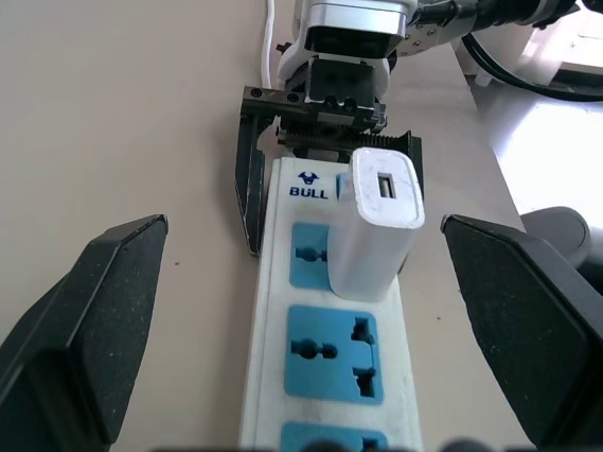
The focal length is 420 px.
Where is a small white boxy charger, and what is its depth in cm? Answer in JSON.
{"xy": [377, 221], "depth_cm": 12.9}
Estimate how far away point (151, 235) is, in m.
0.095
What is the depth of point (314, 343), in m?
0.148
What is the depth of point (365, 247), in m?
0.137
